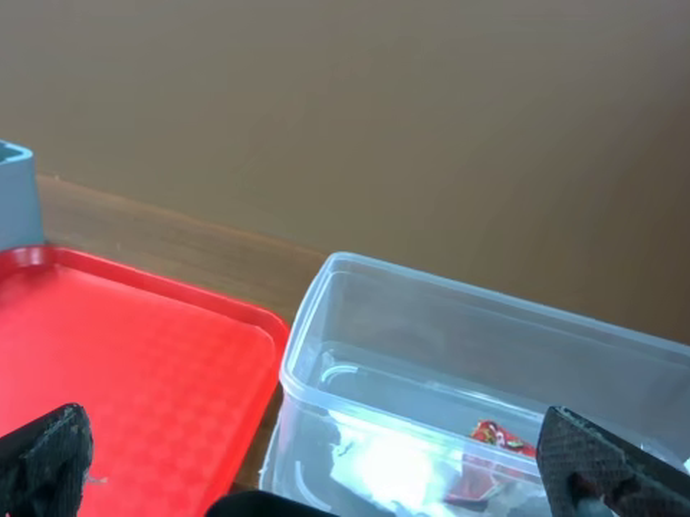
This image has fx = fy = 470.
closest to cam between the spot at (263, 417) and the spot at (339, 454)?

the spot at (339, 454)

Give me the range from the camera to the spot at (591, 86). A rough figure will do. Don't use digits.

fifty-one centimetres

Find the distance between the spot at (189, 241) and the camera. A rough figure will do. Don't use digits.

fifty-six centimetres

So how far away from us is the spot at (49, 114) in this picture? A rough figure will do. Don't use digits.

sixty-one centimetres

